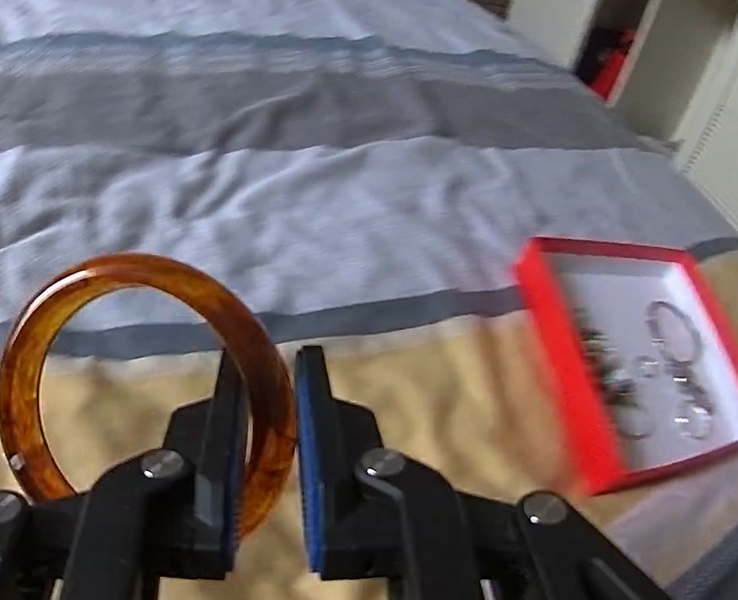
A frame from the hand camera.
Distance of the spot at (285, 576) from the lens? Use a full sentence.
Looking through the camera, the spot at (285, 576) is about 0.232 meters away.
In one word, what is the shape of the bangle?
Round
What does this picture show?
A black gripper is at an amber-brown bangle above a striped bedspread, with an open red box of jewelry-like items to the right.
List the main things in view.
Bangle, gripper, striped bedspread, red box, small shiny items
